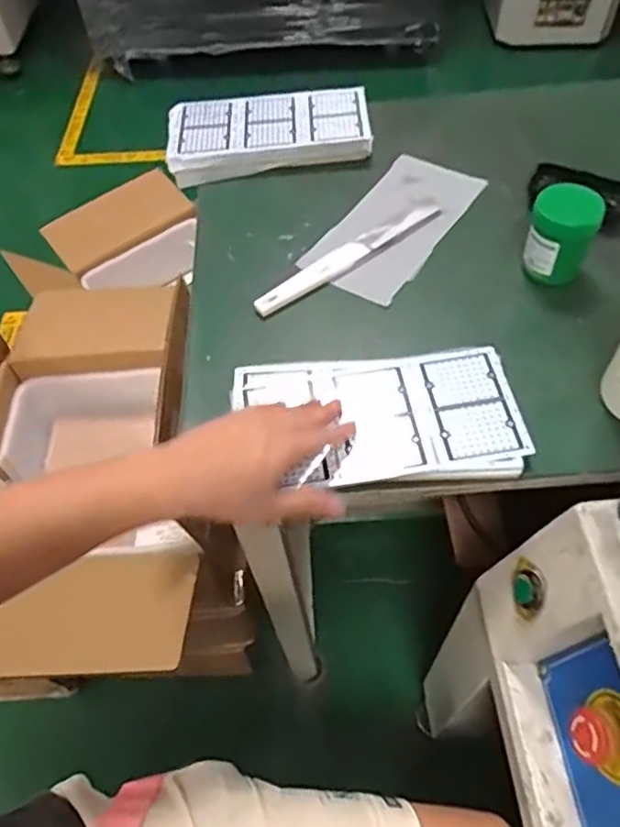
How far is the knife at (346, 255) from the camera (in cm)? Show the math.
Opposite edges: (256, 313), (429, 205)
Real size across the line of sight ~ 21.9 cm
Size in pixels = sqrt((429 - 256)**2 + (313 - 205)**2) = 204 px
Focal length ~ 630 px
Distance = focal length * real size / size in pixels = 630 * 21.9 / 204 = 67.6 cm
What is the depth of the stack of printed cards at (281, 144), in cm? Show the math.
Opposite edges: (166, 148), (368, 115)
Real size across the line of sight ~ 26.1 cm
Size in pixels = sqrt((368 - 166)**2 + (148 - 115)**2) = 205 px
Distance = focal length * real size / size in pixels = 630 * 26.1 / 205 = 80.2 cm
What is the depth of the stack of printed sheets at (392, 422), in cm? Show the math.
Opposite edges: (231, 407), (509, 384)
Real size across the line of sight ~ 24.6 cm
Size in pixels = sqrt((509 - 231)**2 + (407 - 384)**2) = 279 px
Distance = focal length * real size / size in pixels = 630 * 24.6 / 279 = 55.5 cm
